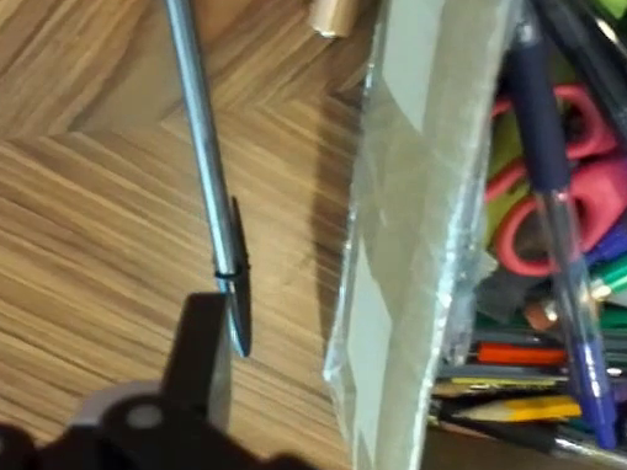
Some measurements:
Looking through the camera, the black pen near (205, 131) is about 0.283m away.
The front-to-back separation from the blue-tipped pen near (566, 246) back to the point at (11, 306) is 0.056m.
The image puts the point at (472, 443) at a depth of 0.314m.
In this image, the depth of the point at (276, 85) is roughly 0.286m.
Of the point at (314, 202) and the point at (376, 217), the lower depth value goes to the point at (376, 217).
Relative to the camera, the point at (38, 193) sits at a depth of 0.289m.
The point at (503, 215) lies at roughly 0.254m from the camera.
